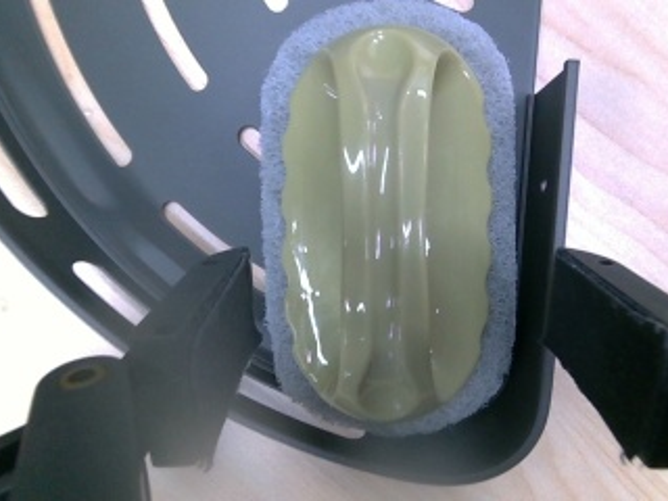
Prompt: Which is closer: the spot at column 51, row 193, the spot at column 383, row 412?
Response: The spot at column 383, row 412.

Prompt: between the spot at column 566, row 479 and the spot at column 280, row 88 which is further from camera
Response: The spot at column 566, row 479.

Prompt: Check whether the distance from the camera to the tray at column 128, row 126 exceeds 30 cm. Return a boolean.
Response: False

